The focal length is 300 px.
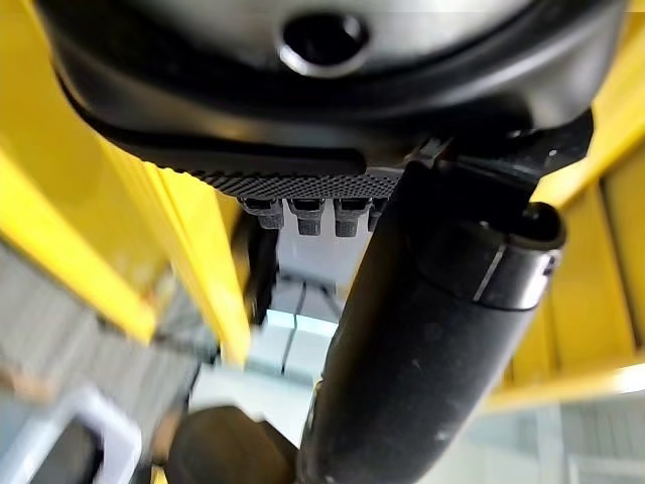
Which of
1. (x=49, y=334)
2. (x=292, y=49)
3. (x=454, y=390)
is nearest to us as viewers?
(x=292, y=49)

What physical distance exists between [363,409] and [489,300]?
41 millimetres

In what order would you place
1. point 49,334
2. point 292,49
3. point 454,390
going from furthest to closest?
point 49,334
point 454,390
point 292,49

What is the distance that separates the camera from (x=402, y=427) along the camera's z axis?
0.071m

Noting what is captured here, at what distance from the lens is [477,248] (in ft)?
0.169

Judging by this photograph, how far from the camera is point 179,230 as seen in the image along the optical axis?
1.430 feet

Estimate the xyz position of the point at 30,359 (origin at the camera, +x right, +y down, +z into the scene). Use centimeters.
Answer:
(-92.6, 31.4, 91.1)

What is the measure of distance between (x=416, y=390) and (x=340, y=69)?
0.062 meters

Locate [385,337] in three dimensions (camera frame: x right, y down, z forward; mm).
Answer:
(10, 17, 64)

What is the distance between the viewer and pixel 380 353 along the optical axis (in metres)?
0.066

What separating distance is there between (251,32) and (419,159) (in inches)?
1.32

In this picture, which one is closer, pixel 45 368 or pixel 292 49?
pixel 292 49

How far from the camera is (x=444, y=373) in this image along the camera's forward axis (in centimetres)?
6.2

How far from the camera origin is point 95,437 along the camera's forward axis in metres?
0.635

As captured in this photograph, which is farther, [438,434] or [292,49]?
[438,434]

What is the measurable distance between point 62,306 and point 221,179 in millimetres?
1249

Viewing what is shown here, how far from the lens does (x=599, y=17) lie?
3.7 centimetres

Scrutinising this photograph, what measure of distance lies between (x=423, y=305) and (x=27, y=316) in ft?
4.017

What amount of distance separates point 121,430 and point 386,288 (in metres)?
0.914

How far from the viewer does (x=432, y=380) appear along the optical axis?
64 millimetres

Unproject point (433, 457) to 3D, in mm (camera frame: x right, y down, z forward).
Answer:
(24, 50, 75)

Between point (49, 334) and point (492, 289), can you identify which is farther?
point (49, 334)

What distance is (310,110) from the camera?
4.8 centimetres
